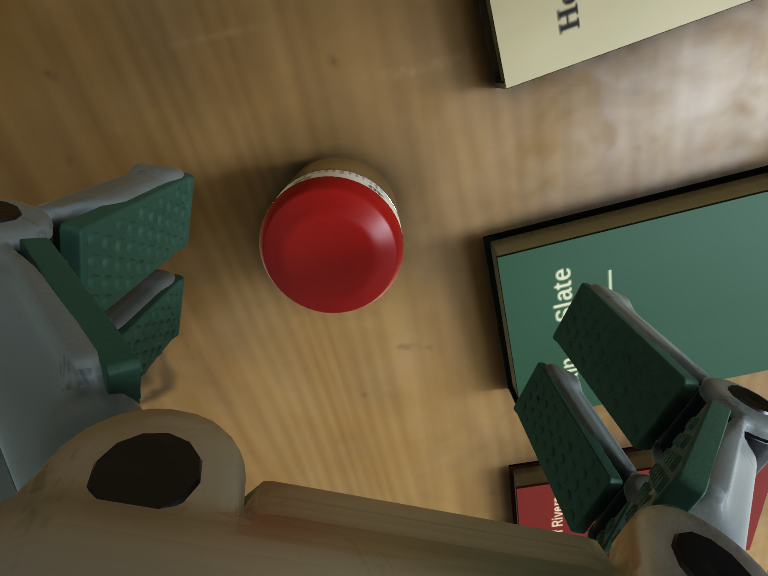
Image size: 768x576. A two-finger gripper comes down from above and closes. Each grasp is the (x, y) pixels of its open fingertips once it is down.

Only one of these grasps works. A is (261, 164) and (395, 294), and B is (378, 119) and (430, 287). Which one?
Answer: A

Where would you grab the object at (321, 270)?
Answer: [[247, 206], [421, 252]]

